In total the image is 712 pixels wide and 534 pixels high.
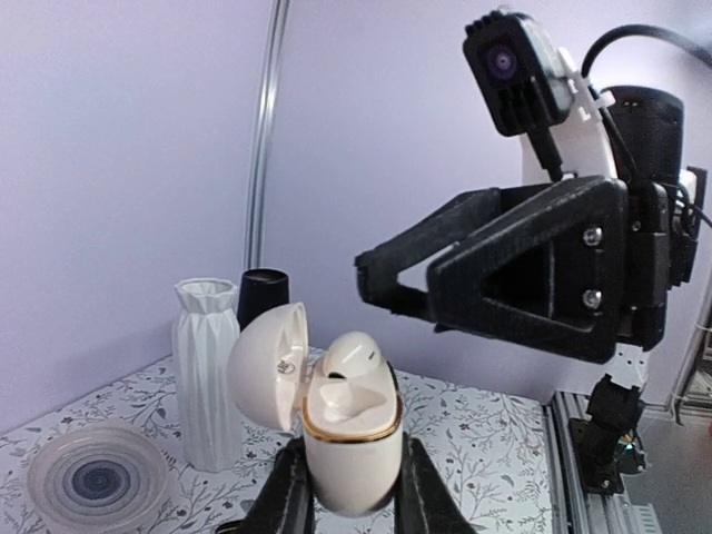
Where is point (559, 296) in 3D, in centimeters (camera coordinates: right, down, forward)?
(7.3, 1.2, 12.0)

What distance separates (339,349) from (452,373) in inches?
28.96

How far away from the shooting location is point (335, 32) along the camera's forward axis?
2.440 ft

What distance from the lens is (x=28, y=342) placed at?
1.293 ft

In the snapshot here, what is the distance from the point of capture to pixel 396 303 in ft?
0.441

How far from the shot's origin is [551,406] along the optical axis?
676mm

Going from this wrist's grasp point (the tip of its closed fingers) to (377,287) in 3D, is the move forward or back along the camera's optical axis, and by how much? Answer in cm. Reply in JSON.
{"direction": "forward", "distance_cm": 3.6}

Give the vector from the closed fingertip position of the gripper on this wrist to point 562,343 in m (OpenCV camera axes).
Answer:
(0.067, -0.026, 0.013)

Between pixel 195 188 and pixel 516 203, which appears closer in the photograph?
pixel 516 203

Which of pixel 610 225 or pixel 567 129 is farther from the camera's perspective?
pixel 567 129

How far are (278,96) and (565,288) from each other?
0.844m

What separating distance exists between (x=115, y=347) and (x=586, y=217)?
679mm

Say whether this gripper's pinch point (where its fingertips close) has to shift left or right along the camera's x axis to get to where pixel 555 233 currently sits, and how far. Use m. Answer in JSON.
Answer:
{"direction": "right", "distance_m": 0.061}

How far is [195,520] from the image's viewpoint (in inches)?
12.97

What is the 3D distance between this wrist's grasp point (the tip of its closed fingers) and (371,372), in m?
0.024

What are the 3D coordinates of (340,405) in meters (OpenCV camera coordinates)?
(-0.003, 0.032, 0.082)

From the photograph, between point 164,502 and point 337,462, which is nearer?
point 337,462

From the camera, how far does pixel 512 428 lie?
56.7 cm

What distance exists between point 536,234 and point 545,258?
0.027 metres

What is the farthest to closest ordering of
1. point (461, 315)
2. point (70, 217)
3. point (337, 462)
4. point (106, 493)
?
1. point (70, 217)
2. point (106, 493)
3. point (461, 315)
4. point (337, 462)

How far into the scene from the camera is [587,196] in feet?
0.339

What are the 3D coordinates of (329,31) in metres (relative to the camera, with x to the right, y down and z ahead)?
(-0.051, -0.520, 0.748)

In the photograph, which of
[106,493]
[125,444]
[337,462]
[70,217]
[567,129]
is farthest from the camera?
[70,217]

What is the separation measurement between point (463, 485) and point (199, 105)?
774 mm

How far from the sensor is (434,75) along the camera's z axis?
26.94 inches

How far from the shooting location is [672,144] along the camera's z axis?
0.478 ft

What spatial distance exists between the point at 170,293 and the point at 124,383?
19.6 centimetres
